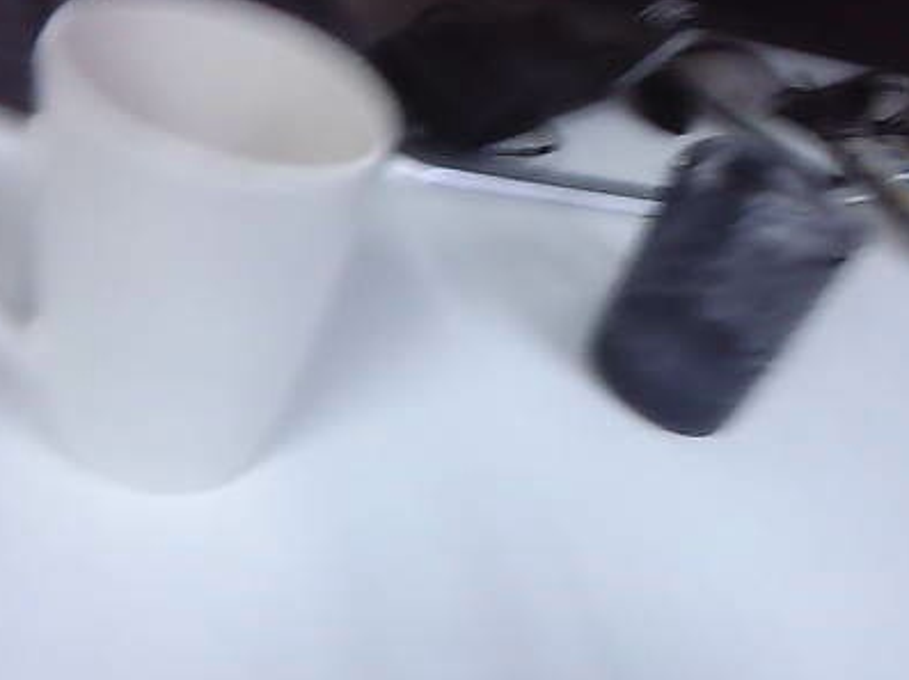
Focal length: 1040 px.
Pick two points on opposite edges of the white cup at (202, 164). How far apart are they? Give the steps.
Physical size ≈ 13.0 cm
Endpoints: (1, 363), (328, 40)
Apparent size = sqrt((328 - 1)^2 + (363 - 40)^2) = 460 px
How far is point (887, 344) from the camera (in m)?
0.549
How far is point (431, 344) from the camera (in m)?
0.412
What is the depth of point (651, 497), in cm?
39.5
